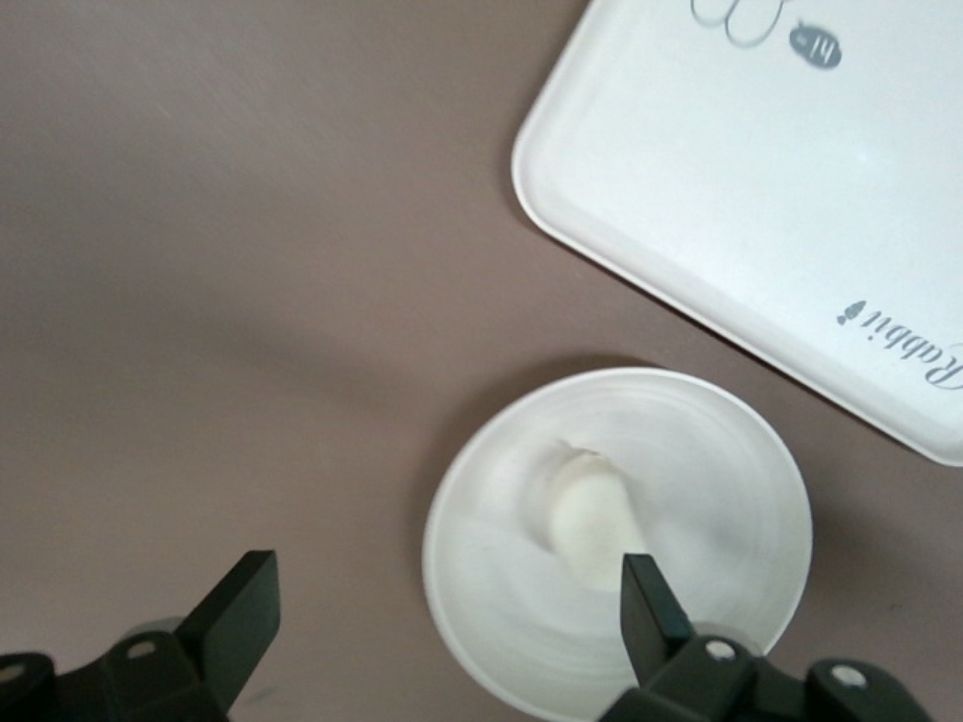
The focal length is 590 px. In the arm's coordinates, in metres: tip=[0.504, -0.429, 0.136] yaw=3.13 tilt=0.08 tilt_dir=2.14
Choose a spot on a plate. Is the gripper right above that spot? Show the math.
Plate: at (723, 497)
Where the gripper would land: (454, 442)
Error right in the image ≈ 0.143 m
Error up in the image ≈ -0.034 m
Image right, in the arm's axes = (cos(yaw), sin(yaw)) = (cos(3.13), sin(3.13)) = (-1.000, 0.012)
Image up, in the arm's axes = (-sin(yaw), cos(yaw)) = (-0.012, -1.000)
Move = error right * image right + error up * image up = 0.143 * (-1.000, 0.012) + (-0.034) * (-0.012, -1.000) = (-0.143, 0.036) m
New position = tip + move = (0.504, -0.429) + (-0.143, 0.036) = (0.361, -0.393) m
Length of the move = sqrt((-0.143)^2 + 0.036^2) = 0.147 m
Lined up (within 0.02 m)? 0.147 >= 0.02, so no
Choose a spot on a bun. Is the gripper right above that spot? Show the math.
Bun: at (586, 512)
Where the gripper would land: (454, 442)
Error right in the image ≈ 0.067 m
Error up in the image ≈ -0.036 m
Image right, in the arm's axes = (cos(yaw), sin(yaw)) = (cos(3.13), sin(3.13)) = (-1.000, 0.012)
Image up, in the arm's axes = (-sin(yaw), cos(yaw)) = (-0.012, -1.000)
Move = error right * image right + error up * image up = 0.067 * (-1.000, 0.012) + (-0.036) * (-0.012, -1.000) = (-0.067, 0.037) m
New position = tip + move = (0.504, -0.429) + (-0.067, 0.037) = (0.437, -0.392) m
Length of the move = sqrt((-0.067)^2 + 0.037^2) = 0.077 m
Lined up (within 0.02 m)? 0.077 >= 0.02, so no
